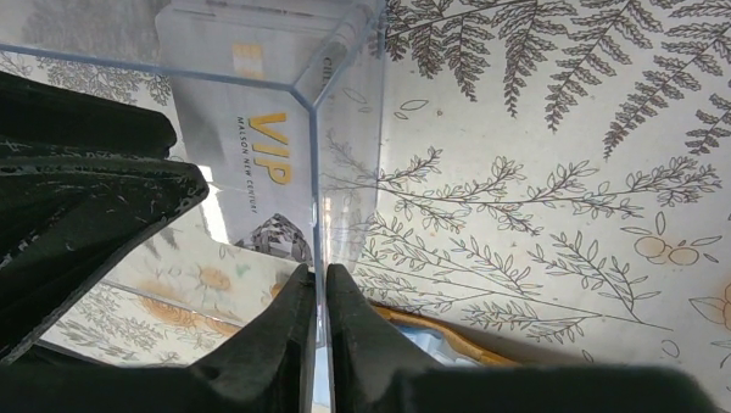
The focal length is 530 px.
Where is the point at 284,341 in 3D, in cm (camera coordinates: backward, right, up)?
(-8.9, -1.4, -2.3)

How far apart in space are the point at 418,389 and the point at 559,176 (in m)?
0.15

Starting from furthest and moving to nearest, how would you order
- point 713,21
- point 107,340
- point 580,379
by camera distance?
point 107,340
point 713,21
point 580,379

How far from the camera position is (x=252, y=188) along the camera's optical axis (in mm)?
167

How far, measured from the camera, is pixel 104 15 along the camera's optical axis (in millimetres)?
180

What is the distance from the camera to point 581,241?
0.19m

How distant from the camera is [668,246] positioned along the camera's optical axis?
0.589 feet

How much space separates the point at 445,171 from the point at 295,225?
5.5 centimetres

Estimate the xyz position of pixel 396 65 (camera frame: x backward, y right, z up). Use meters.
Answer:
(-0.163, 0.009, 0.043)

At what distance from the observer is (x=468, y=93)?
6.41 inches

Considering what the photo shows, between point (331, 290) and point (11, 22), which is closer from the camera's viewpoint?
point (331, 290)

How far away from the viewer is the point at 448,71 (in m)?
0.16

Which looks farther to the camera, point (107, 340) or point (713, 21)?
point (107, 340)

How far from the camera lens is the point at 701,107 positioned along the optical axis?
0.15 meters

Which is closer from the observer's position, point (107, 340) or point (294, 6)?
point (294, 6)

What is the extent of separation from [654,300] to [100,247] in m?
0.19

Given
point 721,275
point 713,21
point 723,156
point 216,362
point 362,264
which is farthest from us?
point 362,264

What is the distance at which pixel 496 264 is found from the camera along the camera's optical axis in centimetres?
20.7

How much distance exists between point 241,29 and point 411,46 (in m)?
0.05

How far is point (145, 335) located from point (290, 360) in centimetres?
29.9

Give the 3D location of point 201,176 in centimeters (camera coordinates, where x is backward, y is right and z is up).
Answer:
(-15.1, -4.8, 0.9)

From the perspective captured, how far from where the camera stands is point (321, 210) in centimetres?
16.1
